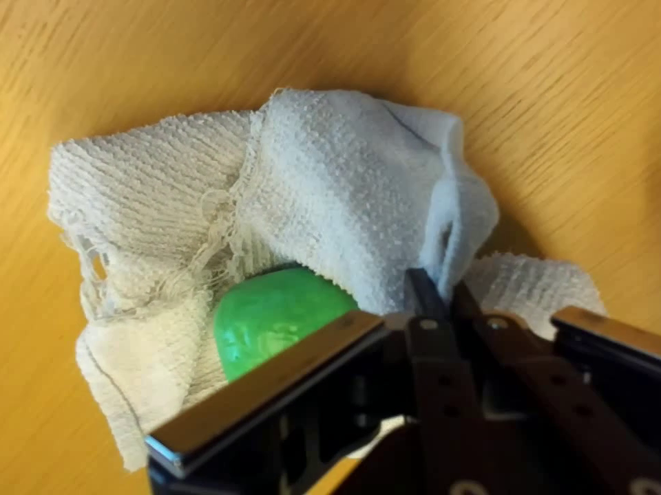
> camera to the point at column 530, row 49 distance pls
Roughly 0.224 m.
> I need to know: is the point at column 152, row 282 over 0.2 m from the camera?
Yes.
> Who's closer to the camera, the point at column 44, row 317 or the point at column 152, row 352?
The point at column 152, row 352.
